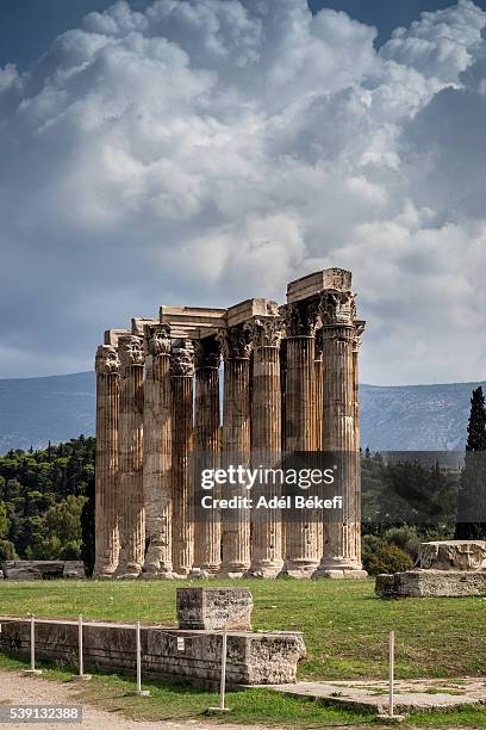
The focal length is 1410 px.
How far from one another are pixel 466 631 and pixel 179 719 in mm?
8619

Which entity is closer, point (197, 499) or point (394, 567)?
point (394, 567)

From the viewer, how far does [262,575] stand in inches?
2217

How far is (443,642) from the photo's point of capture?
2789 centimetres

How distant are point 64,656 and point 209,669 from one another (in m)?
6.19

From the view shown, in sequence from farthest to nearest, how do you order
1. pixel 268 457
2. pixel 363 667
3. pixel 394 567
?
1. pixel 268 457
2. pixel 394 567
3. pixel 363 667

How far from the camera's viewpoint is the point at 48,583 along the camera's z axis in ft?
192

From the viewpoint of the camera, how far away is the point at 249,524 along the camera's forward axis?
6053cm

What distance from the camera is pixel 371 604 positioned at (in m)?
33.7

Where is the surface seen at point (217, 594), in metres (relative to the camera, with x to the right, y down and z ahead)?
(-0.49, 4.41, 27.06)

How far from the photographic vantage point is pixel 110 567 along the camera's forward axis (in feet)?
217

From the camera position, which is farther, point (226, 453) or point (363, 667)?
point (226, 453)

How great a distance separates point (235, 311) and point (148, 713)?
40136mm

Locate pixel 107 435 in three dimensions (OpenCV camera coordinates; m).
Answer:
(-6.59, 3.45, 68.56)

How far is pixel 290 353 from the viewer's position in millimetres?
56812

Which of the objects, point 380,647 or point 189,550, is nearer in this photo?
point 380,647

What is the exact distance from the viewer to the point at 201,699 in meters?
23.9

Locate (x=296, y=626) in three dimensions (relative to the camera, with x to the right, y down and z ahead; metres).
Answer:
(1.15, 5.66, 30.47)

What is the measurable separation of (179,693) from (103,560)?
42.8 m

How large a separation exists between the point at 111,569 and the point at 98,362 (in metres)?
10.3

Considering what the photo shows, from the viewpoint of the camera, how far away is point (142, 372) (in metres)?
66.1

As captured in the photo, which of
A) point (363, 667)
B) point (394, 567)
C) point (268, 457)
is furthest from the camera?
point (268, 457)

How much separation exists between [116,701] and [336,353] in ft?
96.4
